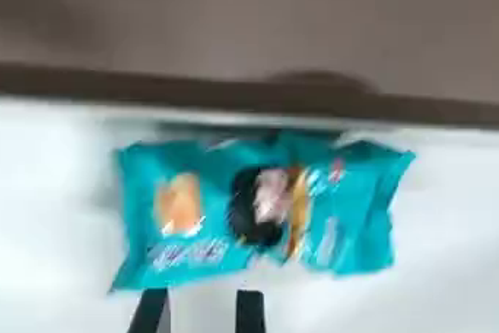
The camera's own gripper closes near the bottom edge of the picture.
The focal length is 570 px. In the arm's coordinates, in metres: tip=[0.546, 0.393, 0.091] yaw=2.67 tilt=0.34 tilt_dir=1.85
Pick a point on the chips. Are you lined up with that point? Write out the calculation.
Chips: pixel (256, 212)
Where the gripper would land: (180, 223)
Gap right in the picture ≈ 0.029 m
Gap up in the picture ≈ 0.001 m
Picture right, in the arm's axes = (cos(yaw), sin(yaw)) = (cos(2.67), sin(2.67)) = (-0.891, 0.454)
Picture up, in the arm's axes = (-sin(yaw), cos(yaw)) = (-0.454, -0.891)
Move = gap right * picture right + gap up * picture up = 0.029 * (-0.891, 0.454) + 0.001 * (-0.454, -0.891) = (-0.026, 0.012) m
New position = tip + move = (0.546, 0.393) + (-0.026, 0.012) = (0.520, 0.405) m
Distance to move = sqrt((-0.026)^2 + 0.012^2) = 0.029 m
Lined up (within 0.02 m)? 0.029 >= 0.02, so no
